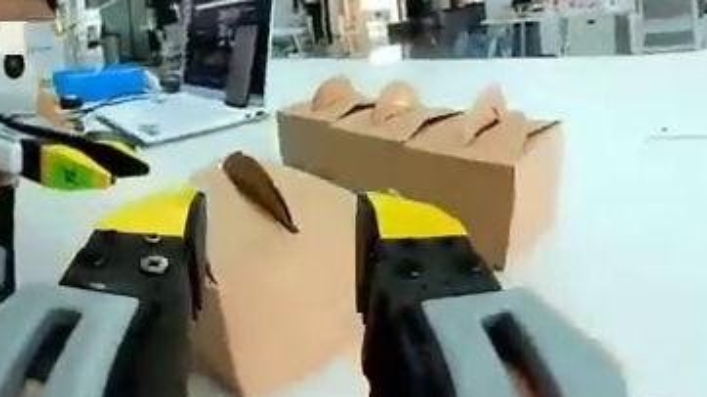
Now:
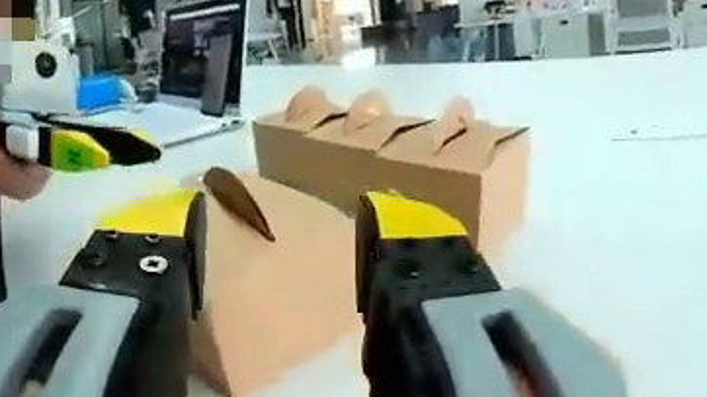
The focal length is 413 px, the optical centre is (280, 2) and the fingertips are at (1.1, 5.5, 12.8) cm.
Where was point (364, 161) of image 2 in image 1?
[392, 151]
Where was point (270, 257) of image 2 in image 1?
[292, 249]
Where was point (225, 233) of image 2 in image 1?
[247, 224]
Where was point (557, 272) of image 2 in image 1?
[585, 272]
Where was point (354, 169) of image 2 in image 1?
[382, 159]
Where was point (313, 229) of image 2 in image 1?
[340, 220]
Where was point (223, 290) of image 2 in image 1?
[240, 285]
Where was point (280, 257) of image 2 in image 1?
[302, 249]
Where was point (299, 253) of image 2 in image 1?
[325, 244]
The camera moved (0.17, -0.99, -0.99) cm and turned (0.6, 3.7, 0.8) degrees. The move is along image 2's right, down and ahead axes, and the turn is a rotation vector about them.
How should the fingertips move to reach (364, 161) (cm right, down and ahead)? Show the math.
Same point in image 1: (392, 151)
Lens distortion: small
Without the rotation = (392, 151) rotated by (-0.6, -3.7, -0.8) degrees = (366, 152)
Shift in y = 152 − 161 = -9 px, too small to triangulate
Estimated depth ≈ 31.3 cm
Right of the camera ≈ 6.8 cm
Down from the camera ≈ 12.9 cm
From the fingertips = (right, down, depth) − fingertips = (6.8, 12.9, 31.3) − (1.1, 5.5, 12.8) = (5.7, 7.4, 18.5) cm
Between the fingers? no
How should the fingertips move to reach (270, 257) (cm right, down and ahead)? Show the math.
Same point in image 1: (292, 249)
Lens distortion: too large to triangulate
Estimated depth ≈ 16.8 cm
Right of the camera ≈ -0.5 cm
Down from the camera ≈ 12.0 cm
From the fingertips = (right, down, depth) − fingertips = (-0.5, 12.0, 16.8) − (1.1, 5.5, 12.8) = (-1.6, 6.5, 4.0) cm
Between the fingers? no
